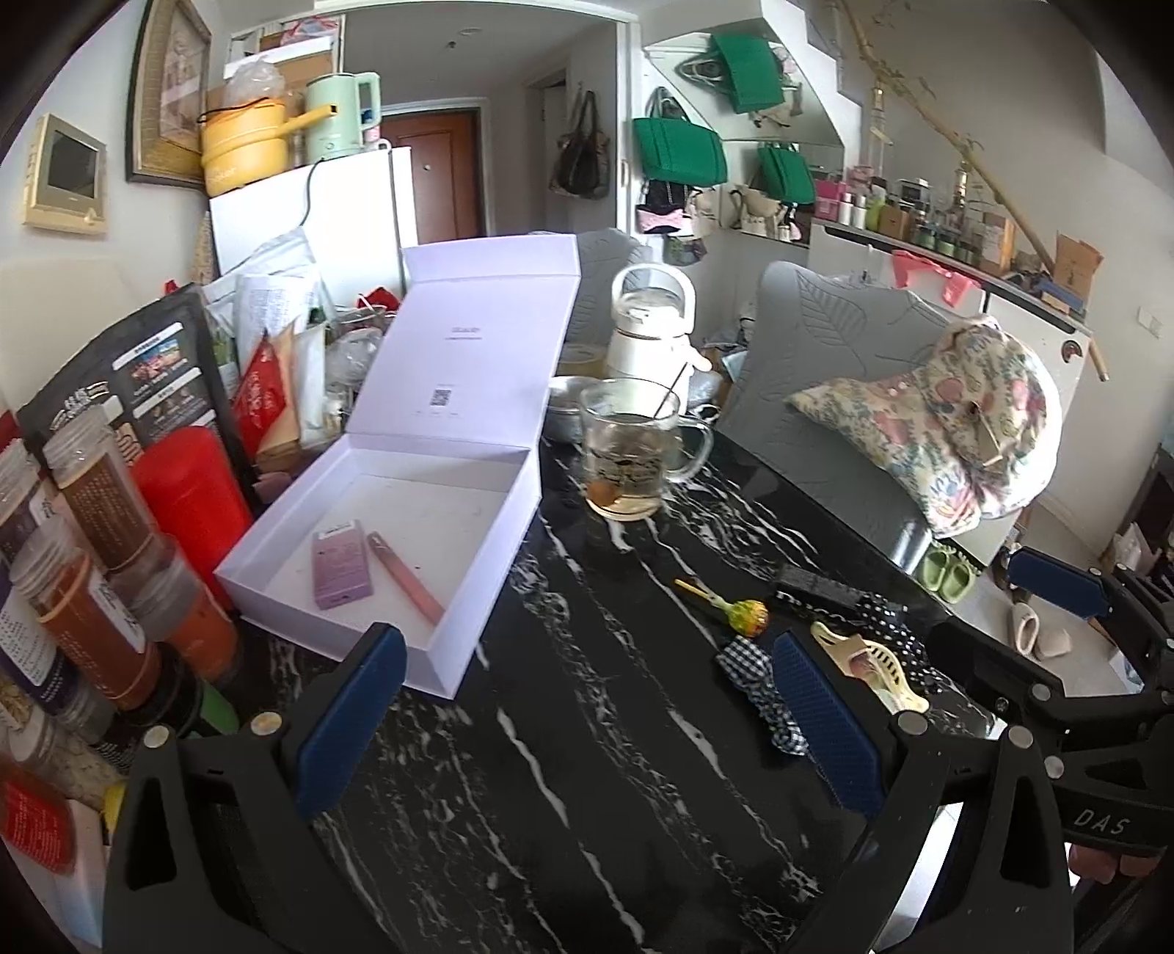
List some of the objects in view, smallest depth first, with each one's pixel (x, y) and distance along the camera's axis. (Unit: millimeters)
- cream plastic hair clip: [872, 663]; 244 mm
- checkered fabric scrunchie: [745, 665]; 267 mm
- yellow flower lollipop: [749, 618]; 298 mm
- pink pen: [420, 596]; 329 mm
- small purple box: [340, 574]; 335 mm
- glass mug: [630, 442]; 355 mm
- white cardboard box: [436, 456]; 436 mm

